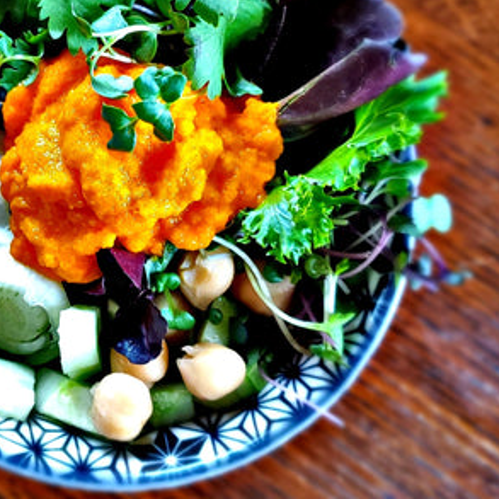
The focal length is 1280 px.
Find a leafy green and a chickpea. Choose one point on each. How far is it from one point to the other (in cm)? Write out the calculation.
Leafy green: pixel (344, 172), depth ≈ 23.3 cm
Chickpea: pixel (212, 370), depth ≈ 24.2 cm
Gap in the image plane ≈ 4.4 cm
Depth gap = 24.2 - 23.3 = 0.9 cm
Straight-line distance = √(gap in the image plane² + depth gap²) = √(4.4² + 0.9²) = 4.5 cm
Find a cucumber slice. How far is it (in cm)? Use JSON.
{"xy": [11, 302], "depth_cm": 24.6}
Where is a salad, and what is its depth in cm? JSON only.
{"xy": [135, 166], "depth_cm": 23.5}
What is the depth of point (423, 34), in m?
0.27
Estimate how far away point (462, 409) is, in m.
0.28
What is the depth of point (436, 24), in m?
0.27
